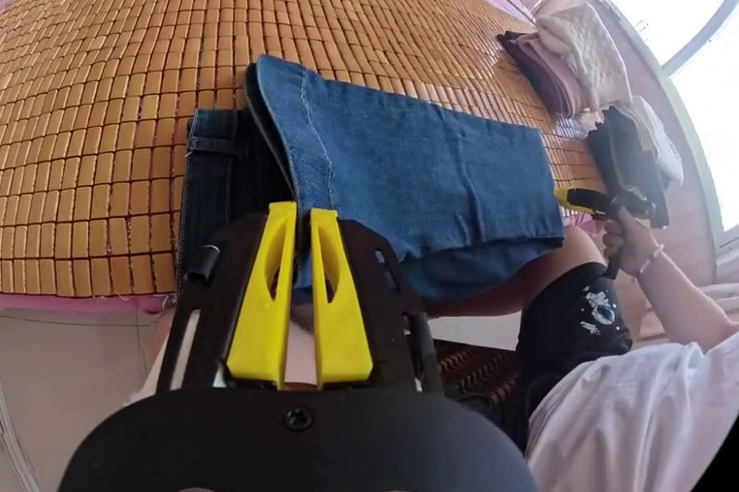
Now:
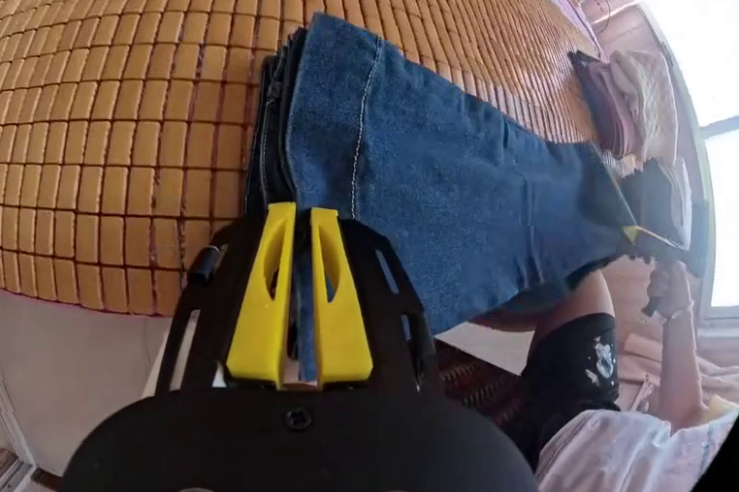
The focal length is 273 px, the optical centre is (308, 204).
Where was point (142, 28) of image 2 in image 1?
[100, 91]
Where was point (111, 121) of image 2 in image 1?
[80, 157]
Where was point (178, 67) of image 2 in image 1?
[125, 114]
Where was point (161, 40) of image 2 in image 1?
[113, 97]
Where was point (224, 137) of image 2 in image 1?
[157, 157]
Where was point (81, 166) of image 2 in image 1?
[60, 190]
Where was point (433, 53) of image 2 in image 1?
[334, 66]
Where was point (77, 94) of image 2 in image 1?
[56, 142]
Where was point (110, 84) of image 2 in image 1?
[79, 132]
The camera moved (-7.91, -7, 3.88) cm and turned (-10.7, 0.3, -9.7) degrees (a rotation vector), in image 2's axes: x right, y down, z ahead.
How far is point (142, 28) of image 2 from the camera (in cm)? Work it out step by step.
Match in image 1: (100, 91)
Lens distortion: too large to triangulate
Depth by eye ≈ 19.3 cm
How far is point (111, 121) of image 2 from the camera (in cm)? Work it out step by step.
Match in image 1: (80, 157)
Lens distortion: too large to triangulate
Depth by eye ≈ 18.3 cm
